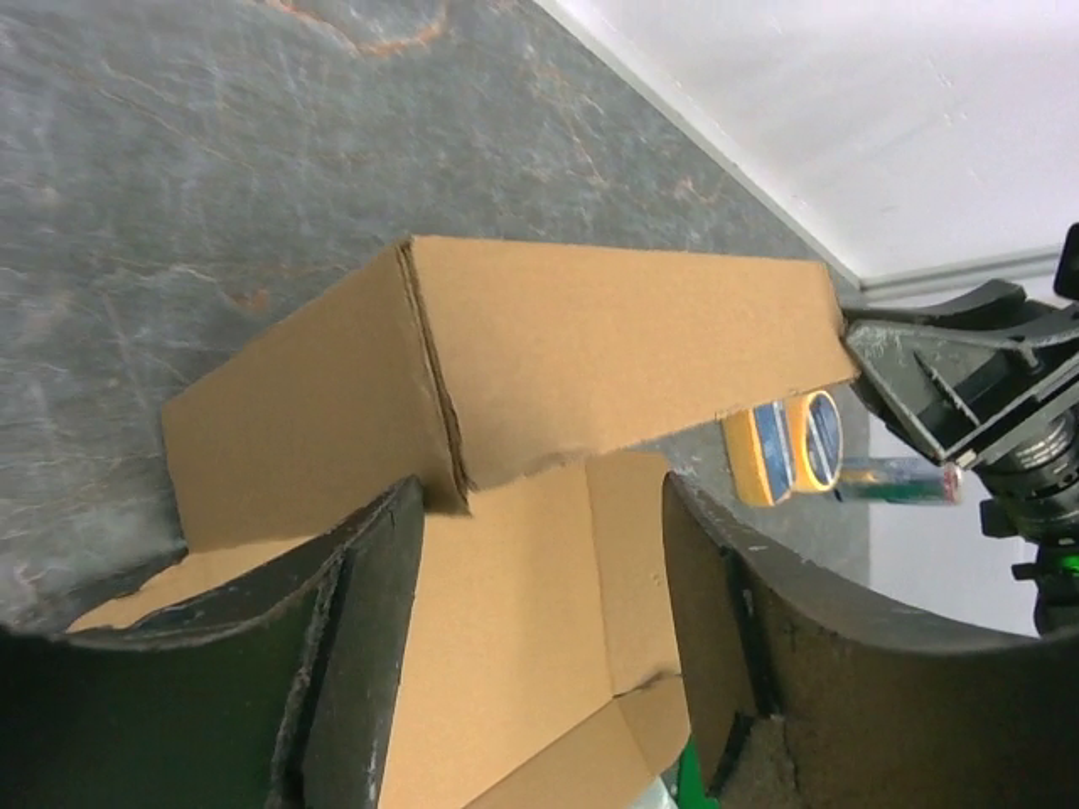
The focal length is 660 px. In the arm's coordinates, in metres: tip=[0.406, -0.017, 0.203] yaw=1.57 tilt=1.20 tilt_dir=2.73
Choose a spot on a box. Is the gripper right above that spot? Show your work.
Box: at (489, 369)
Where the gripper would land: (523, 492)
Error right in the image ≈ -0.008 m
Error up in the image ≈ 0.028 m
Image right, in the arm's axes = (cos(yaw), sin(yaw)) = (cos(1.57), sin(1.57)) = (0.001, 1.000)
Image up, in the arm's axes = (-sin(yaw), cos(yaw)) = (-1.000, 0.001)
Move = error right * image right + error up * image up = -0.008 * (0.001, 1.000) + 0.028 * (-1.000, 0.001) = (-0.028, -0.008) m
New position = tip + move = (0.406, -0.017) + (-0.028, -0.008) = (0.378, -0.025) m
Distance to move = sqrt((-0.028)^2 + (-0.008)^2) = 0.029 m
Lined up (within 0.02 m)? 0.029 >= 0.02, so no
